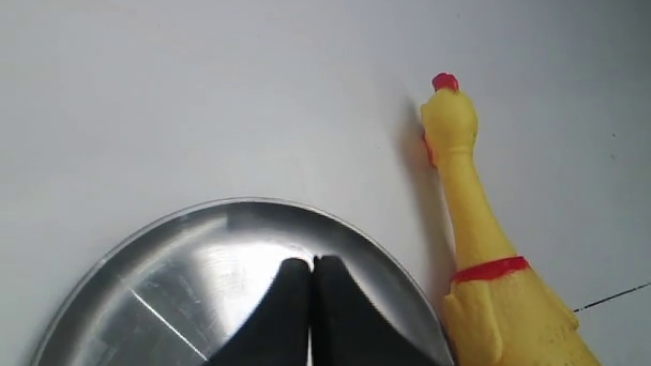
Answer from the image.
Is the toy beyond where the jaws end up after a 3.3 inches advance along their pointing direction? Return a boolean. true
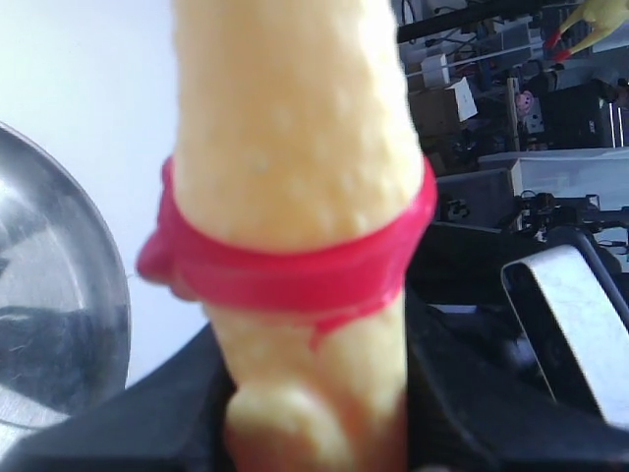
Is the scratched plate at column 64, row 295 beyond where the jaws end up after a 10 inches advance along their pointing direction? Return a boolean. false
